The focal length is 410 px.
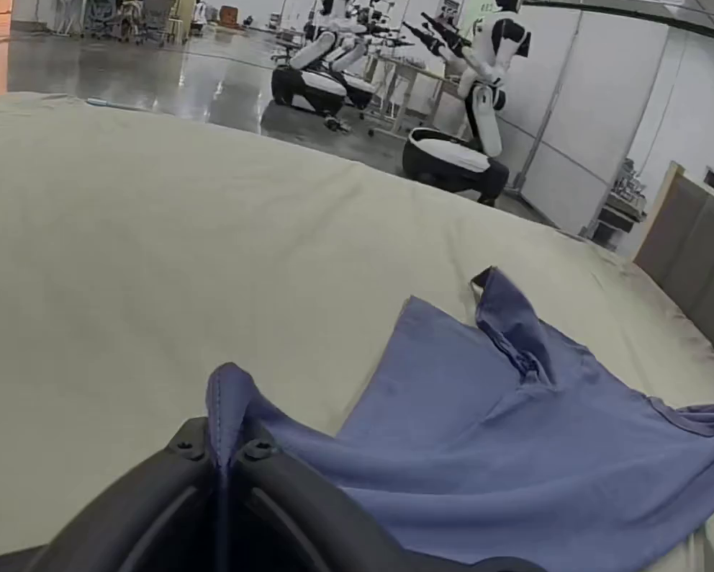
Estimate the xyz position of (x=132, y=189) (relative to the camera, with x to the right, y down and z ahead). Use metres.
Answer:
(-0.294, -0.128, 0.473)

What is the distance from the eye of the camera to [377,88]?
492.2 cm

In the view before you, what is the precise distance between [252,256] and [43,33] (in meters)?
7.320

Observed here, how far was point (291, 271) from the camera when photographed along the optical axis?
45.5 cm

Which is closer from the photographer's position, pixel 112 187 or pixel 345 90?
pixel 112 187

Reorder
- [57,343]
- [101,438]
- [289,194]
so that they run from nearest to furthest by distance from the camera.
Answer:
[101,438]
[57,343]
[289,194]

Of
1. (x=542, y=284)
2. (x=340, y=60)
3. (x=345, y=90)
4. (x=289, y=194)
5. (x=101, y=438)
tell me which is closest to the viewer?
(x=101, y=438)

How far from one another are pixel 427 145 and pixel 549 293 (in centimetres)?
211.9

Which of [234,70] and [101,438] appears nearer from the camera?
[101,438]

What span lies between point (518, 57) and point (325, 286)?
433.8 centimetres

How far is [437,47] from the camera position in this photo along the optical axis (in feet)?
8.274

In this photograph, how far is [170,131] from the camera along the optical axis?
71.7 centimetres

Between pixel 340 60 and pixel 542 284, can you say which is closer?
pixel 542 284

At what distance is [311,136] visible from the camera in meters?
3.038

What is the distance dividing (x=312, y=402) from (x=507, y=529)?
0.574ft

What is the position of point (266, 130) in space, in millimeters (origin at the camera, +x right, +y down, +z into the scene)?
(-634, -1157, 2845)

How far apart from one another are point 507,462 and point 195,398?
250 millimetres

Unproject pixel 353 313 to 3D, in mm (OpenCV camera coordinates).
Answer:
(-3, 29, 436)

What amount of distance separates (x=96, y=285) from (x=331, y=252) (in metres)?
0.296

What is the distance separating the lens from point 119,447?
0.212m

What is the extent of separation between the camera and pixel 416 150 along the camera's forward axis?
266.8cm

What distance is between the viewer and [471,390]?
397 mm

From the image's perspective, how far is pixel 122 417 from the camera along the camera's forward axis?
230 mm
